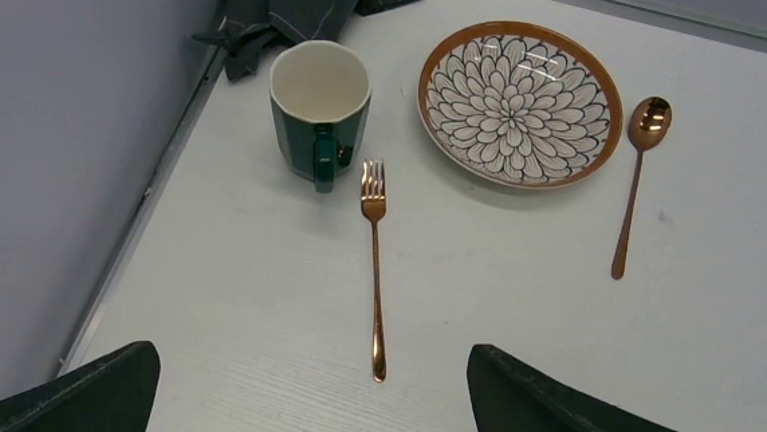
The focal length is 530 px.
the green mug less than 70 cm from the end effector fingertips
Answer yes or no. -> Yes.
Is the slim copper utensil handle at (620, 260) positioned less than 73 cm from the arm's fingertips? Answer yes or no. -> Yes.
